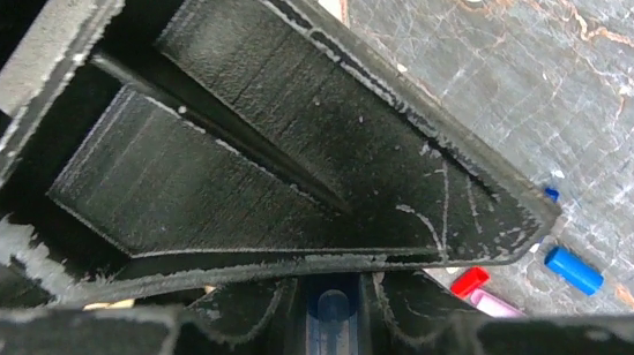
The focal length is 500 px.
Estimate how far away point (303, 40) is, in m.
0.08
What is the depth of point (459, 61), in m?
0.29
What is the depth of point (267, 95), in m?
0.08
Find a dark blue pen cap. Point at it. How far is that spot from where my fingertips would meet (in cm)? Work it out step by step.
Where the fingertips would meet: pixel (332, 216), depth ≈ 14.9 cm
Dark blue pen cap: pixel (564, 262), depth ≈ 29.4 cm
Forward = object depth − fingertip depth = 29.4 − 14.9 = 14.5 cm
Right of the fingertips ≈ 13.5 cm
Down from the fingertips ≈ 4.6 cm
Distance = √(forward² + right² + down²) = √(14.5² + 13.5² + 4.6²) = 20.3 cm
